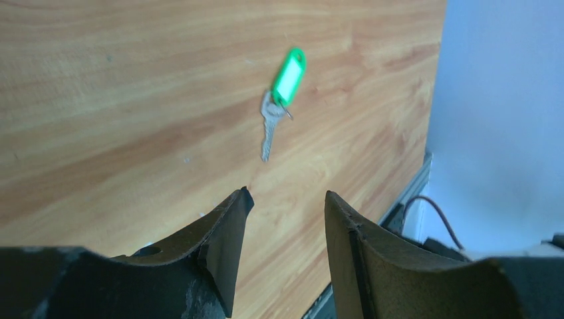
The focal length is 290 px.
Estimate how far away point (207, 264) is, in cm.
7.4
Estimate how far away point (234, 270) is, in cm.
11.3
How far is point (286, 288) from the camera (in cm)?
29.6
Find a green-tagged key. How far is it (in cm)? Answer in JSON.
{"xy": [288, 79], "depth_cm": 21.4}
